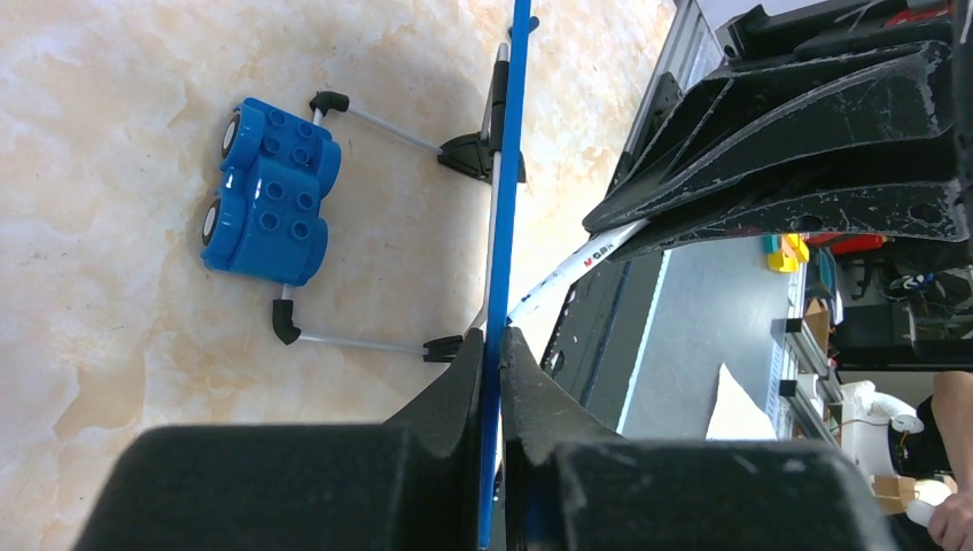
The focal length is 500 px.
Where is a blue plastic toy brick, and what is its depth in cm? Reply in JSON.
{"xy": [265, 229], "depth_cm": 23.8}
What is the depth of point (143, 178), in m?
0.241
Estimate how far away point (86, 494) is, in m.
0.212
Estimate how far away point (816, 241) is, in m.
1.075
